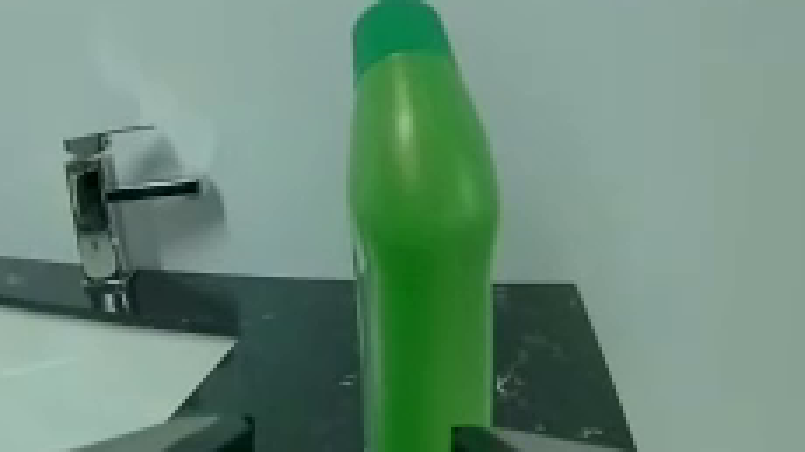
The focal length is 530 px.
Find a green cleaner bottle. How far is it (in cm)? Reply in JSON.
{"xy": [421, 173], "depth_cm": 13.0}
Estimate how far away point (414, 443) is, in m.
0.138
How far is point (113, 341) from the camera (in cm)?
45.9
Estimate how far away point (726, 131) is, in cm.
43.5
